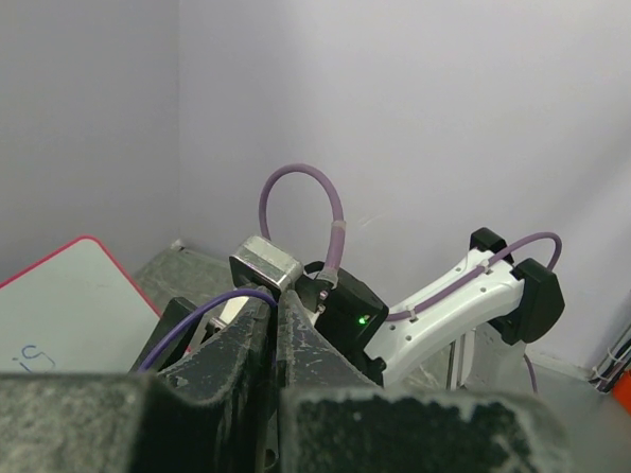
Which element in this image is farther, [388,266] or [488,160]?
[388,266]

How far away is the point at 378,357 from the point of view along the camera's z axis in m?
0.412

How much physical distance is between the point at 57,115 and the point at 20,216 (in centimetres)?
16.6

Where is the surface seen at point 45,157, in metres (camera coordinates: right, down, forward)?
(-0.418, -0.122, 0.687)

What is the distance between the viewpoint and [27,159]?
65.7 centimetres

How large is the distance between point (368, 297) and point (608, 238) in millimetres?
685

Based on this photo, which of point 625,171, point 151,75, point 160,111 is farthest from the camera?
point 160,111

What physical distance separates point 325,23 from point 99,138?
0.448 meters

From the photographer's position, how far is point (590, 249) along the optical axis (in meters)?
0.865

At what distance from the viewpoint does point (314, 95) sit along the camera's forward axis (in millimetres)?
885

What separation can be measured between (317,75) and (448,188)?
328mm

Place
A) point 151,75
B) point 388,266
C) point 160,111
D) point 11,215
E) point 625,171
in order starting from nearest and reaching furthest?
point 11,215 → point 625,171 → point 151,75 → point 160,111 → point 388,266

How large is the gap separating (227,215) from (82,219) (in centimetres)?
35.2

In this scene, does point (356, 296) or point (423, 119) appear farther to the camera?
point (423, 119)

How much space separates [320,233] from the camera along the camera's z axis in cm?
103.0

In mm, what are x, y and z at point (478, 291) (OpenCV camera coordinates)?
(159, 53, 453)

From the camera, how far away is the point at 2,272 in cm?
67.4

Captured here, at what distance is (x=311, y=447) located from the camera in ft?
0.102

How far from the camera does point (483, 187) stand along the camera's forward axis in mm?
871

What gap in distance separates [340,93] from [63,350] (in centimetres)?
63.9

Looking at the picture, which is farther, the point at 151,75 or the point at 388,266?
the point at 388,266

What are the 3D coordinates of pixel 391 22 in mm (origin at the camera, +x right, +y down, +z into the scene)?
(129, -362, 783)

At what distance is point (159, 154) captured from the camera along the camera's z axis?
97.8 cm
